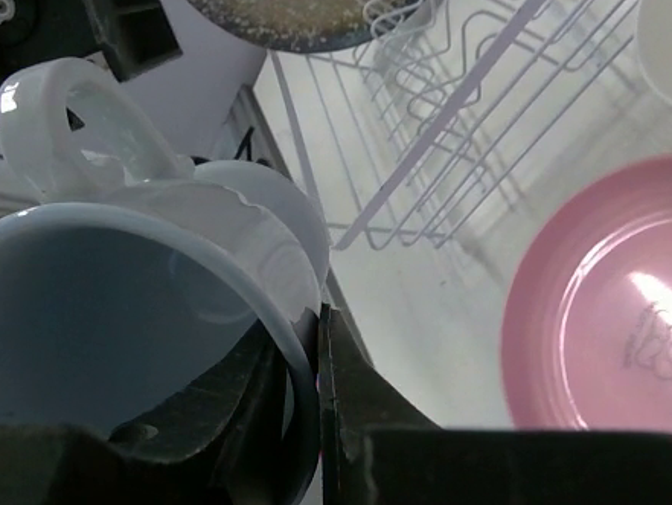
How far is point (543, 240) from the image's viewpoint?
0.37m

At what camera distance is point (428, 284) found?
500mm

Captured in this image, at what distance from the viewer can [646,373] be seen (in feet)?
1.06

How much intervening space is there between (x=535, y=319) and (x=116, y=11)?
293mm

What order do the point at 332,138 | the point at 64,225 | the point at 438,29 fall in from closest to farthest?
1. the point at 64,225
2. the point at 438,29
3. the point at 332,138

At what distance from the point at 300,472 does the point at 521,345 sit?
363 millimetres

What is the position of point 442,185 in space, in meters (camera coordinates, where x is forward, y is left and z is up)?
(0.505, -0.089, 0.056)

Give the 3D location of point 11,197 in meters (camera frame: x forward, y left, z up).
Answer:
(0.844, 0.465, 0.079)

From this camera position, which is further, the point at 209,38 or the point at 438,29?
the point at 209,38

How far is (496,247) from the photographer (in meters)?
0.44

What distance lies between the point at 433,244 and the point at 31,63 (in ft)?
1.08

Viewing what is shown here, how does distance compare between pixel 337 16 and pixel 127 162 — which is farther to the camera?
pixel 337 16

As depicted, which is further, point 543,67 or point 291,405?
point 543,67

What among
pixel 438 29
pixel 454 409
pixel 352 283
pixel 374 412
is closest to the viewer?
pixel 374 412

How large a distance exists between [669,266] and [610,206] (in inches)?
1.82

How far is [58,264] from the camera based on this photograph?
14.3cm

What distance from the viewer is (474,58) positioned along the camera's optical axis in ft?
1.62

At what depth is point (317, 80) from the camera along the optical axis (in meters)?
0.74

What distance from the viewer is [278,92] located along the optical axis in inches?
32.97

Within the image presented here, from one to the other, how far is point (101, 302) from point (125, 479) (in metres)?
0.13

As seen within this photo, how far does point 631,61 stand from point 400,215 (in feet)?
0.77

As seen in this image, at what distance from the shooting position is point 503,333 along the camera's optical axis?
0.38m

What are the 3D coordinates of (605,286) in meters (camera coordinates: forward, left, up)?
(0.353, -0.158, -0.020)
